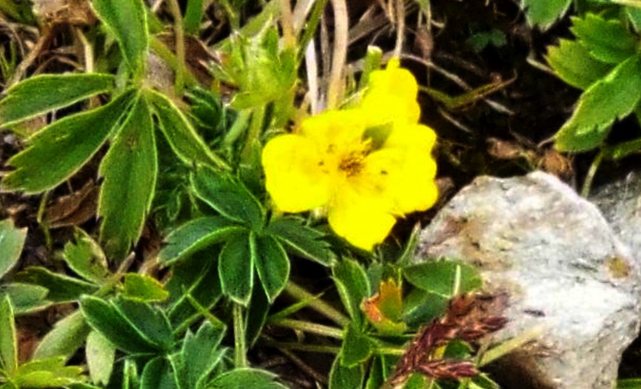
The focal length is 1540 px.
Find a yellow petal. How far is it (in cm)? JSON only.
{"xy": [295, 174], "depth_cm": 18.1}
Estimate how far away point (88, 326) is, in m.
0.19
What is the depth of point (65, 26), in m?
0.20
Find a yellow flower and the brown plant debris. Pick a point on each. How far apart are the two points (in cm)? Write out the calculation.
Yellow flower: pixel (358, 161), depth ≈ 18.4 cm
Brown plant debris: pixel (447, 330), depth ≈ 16.2 cm
Difference in the image plane ≈ 2.0 cm
Depth difference = 18.4 - 16.2 = 2.2 cm
Straight-line distance = √(difference in the image plane² + depth difference²) = √(2.0² + 2.2²) = 3.0 cm
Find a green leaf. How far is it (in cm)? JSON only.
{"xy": [127, 183], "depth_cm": 18.7}
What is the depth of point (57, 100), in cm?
18.7
